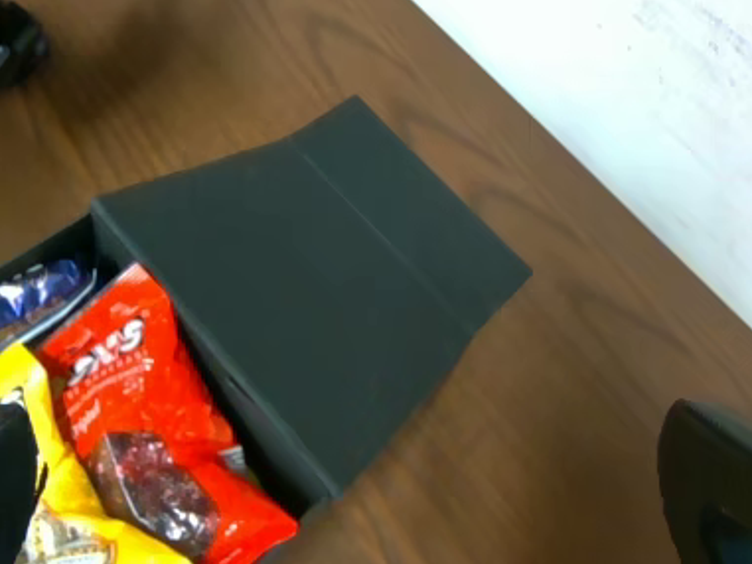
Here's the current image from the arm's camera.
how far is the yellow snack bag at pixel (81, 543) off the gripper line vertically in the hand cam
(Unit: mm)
down by 174 millimeters
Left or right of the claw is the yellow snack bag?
left
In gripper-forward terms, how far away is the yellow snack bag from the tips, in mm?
approximately 121 millimeters
